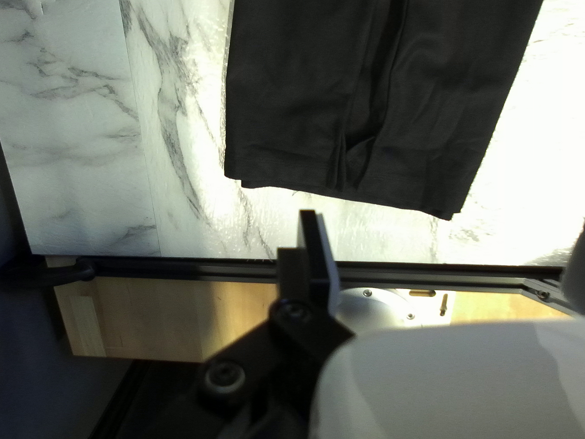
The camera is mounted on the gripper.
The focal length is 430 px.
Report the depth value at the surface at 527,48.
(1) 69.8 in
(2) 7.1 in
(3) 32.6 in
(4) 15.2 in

4

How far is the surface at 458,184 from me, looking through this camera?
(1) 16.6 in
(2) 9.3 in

1

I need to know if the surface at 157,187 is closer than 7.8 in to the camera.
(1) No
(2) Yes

1

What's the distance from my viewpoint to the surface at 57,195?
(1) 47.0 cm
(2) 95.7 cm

1

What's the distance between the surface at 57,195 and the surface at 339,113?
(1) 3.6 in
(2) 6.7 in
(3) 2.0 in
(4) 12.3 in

4

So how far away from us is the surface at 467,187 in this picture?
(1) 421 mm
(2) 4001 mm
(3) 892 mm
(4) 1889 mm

1

